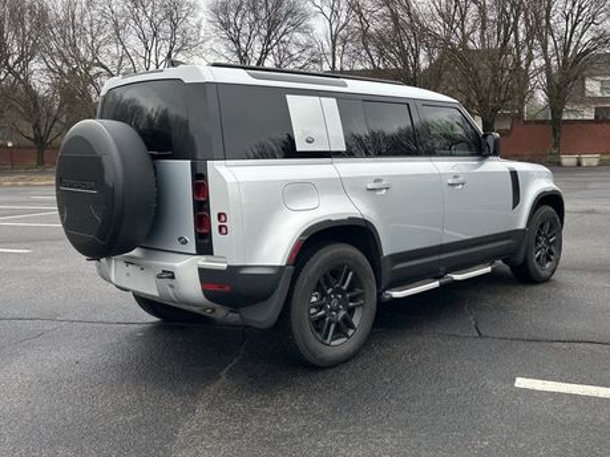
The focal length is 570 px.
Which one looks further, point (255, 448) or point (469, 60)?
point (469, 60)

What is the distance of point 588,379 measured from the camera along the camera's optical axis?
371cm

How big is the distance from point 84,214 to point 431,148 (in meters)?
2.87

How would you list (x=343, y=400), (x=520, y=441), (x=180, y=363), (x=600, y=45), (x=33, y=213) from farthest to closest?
(x=600, y=45), (x=33, y=213), (x=180, y=363), (x=343, y=400), (x=520, y=441)

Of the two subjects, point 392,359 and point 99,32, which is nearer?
point 392,359

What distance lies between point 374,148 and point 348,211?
717 mm

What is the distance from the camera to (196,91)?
3.67 m

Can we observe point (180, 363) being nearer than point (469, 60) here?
Yes

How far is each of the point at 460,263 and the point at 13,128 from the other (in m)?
43.4

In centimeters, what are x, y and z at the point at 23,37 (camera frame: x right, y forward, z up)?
(-1810, 3807, 1234)

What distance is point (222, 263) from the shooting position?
11.8ft

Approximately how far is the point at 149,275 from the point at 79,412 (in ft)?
3.08

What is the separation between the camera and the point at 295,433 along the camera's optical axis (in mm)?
3261

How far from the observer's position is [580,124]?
34.4 metres

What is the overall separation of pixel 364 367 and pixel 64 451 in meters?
1.96

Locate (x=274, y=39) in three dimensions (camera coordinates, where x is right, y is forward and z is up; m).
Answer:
(-2.61, 49.61, 16.54)

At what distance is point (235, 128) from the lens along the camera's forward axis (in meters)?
3.68

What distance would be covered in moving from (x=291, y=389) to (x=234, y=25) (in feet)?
166

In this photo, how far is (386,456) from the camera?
2981 millimetres

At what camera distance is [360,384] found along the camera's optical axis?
384 cm

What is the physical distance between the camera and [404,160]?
4687 millimetres

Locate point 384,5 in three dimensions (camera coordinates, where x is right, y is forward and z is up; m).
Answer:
(4.36, 30.47, 12.15)

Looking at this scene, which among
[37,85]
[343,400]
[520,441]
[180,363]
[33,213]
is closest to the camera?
[520,441]
